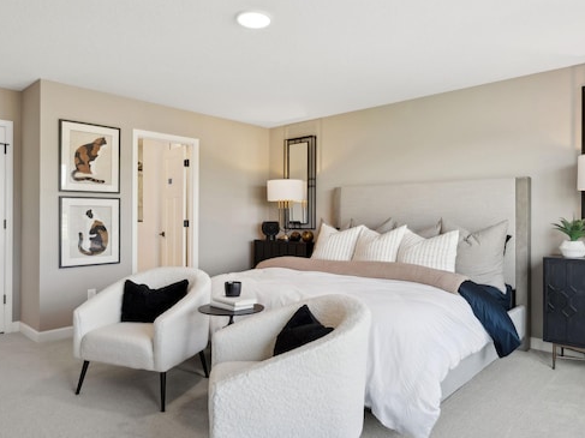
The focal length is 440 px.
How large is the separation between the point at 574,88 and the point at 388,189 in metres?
1.85

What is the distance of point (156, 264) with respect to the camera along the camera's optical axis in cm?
614

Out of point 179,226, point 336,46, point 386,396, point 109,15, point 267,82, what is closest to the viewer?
point 386,396

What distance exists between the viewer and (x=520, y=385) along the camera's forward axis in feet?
9.98

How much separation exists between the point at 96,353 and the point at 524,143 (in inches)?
150

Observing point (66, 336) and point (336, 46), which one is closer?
point (336, 46)

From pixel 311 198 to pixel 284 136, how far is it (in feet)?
3.28

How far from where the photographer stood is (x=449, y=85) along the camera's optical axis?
4.19 m

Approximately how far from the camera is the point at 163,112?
16.3 ft

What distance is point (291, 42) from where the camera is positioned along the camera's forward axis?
3.18 metres

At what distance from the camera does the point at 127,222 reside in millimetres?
4665

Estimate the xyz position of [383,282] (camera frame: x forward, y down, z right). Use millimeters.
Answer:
(3298, 474, 680)

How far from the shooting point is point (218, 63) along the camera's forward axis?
360cm

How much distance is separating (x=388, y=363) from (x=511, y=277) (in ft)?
7.09

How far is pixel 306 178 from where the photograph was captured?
5.68 m

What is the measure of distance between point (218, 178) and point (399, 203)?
2.30 meters

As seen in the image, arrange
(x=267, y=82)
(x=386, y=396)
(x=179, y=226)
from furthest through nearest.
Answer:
(x=179, y=226), (x=267, y=82), (x=386, y=396)

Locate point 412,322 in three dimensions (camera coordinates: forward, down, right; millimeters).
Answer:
(2371, 552, 643)

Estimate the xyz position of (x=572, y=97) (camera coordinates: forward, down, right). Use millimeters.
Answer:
(3656, -1006, 2319)

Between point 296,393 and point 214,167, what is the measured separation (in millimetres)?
4118

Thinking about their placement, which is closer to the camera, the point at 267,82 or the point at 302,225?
the point at 267,82

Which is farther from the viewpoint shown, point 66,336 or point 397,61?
point 66,336

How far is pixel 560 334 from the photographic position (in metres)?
3.35
